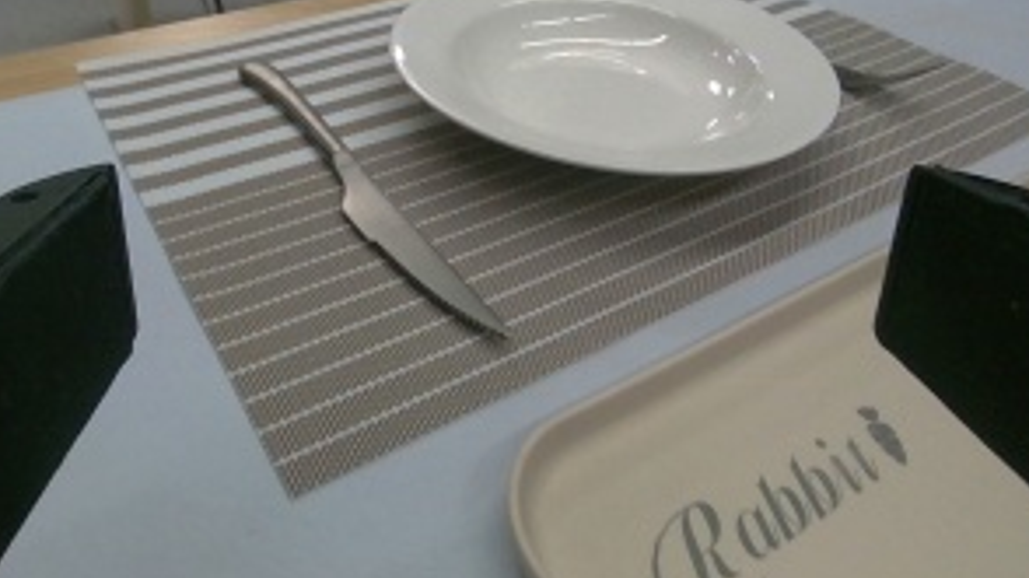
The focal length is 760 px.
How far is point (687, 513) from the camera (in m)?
0.21
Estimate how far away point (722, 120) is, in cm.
36.5
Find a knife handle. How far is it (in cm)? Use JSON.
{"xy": [260, 78], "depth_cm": 40.2}
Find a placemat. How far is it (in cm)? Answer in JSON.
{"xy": [589, 250], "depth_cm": 30.5}
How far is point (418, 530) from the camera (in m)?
0.21
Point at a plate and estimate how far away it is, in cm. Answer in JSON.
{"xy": [610, 68], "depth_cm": 41.7}
